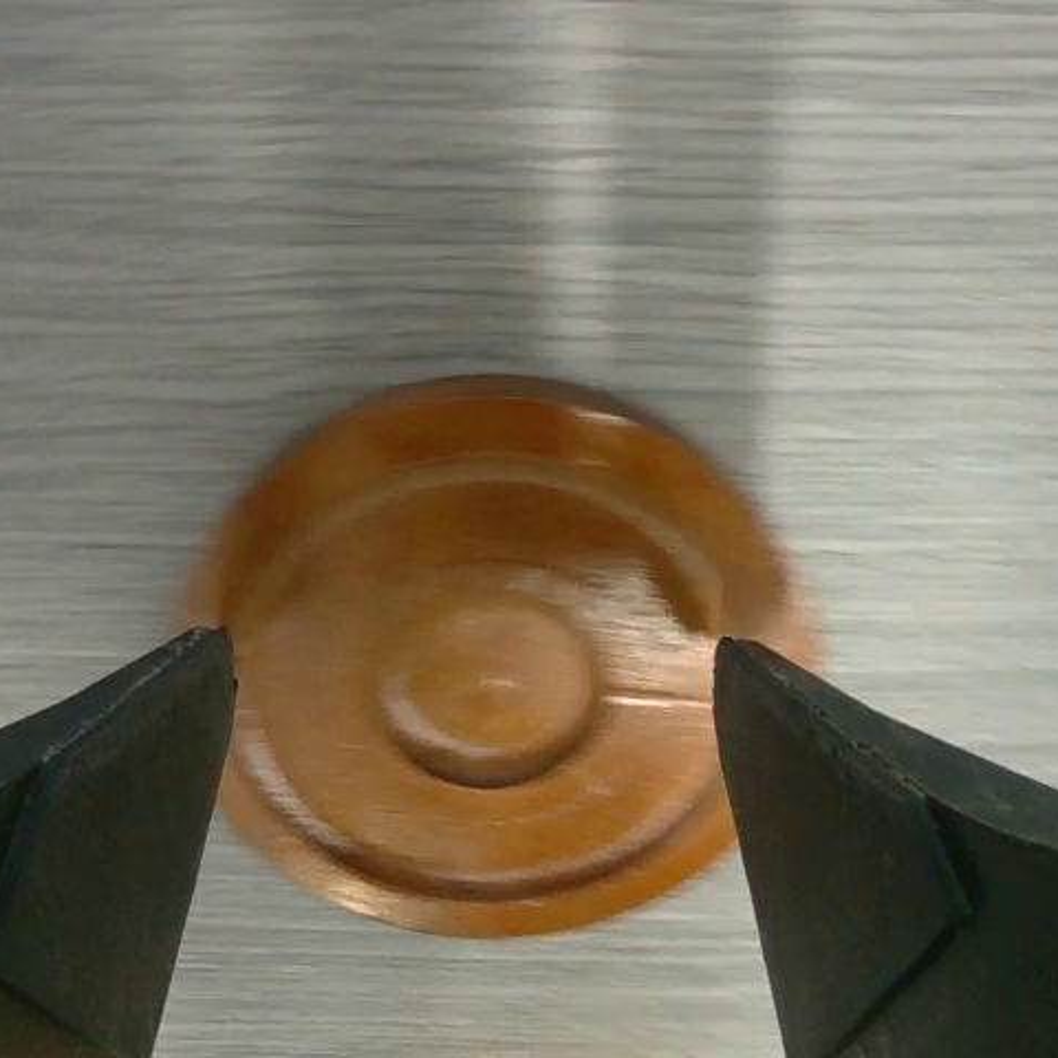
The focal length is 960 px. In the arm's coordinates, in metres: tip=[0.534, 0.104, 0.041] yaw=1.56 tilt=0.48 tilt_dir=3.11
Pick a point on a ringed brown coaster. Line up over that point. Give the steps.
Ringed brown coaster: at (490, 560)
Going straight down, the gripper lands at: (470, 618)
Error right in the image ≈ 0.003 m
Error up in the image ≈ 0.011 m
Image right, in the arm's axes = (cos(yaw), sin(yaw)) = (cos(1.56), sin(1.56)) = (0.011, 1.000)
Image up, in the arm's axes = (-sin(yaw), cos(yaw)) = (-1.000, 0.011)
Move = error right × image right + error up × image up = 0.003 × (0.011, 1.000) + 0.011 × (-1.000, 0.011) = (-0.011, 0.003) m
New position = tip + move = (0.534, 0.104) + (-0.011, 0.003) = (0.523, 0.107) m
Length of the move = √((-0.011)² + 0.003²) = 0.011 m
Lined up before the move (within 0.02 m)? 0.011 < 0.02, so yes
